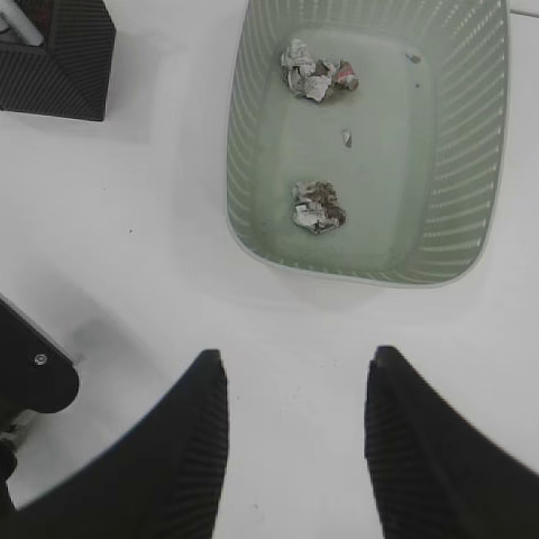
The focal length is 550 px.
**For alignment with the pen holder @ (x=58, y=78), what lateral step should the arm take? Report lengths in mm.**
Close to 131 millimetres left.

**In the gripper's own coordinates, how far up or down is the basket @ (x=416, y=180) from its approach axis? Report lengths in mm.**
Move 48 millimetres down.

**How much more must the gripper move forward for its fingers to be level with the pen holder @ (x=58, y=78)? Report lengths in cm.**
23.7 centimetres from the fingertips.

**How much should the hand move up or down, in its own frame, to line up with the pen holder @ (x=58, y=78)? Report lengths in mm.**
Go 30 millimetres up.

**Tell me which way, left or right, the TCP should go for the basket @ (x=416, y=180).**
Right for the basket @ (x=416, y=180).

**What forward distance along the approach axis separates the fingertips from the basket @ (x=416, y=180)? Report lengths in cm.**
Approx. 28.4 centimetres.

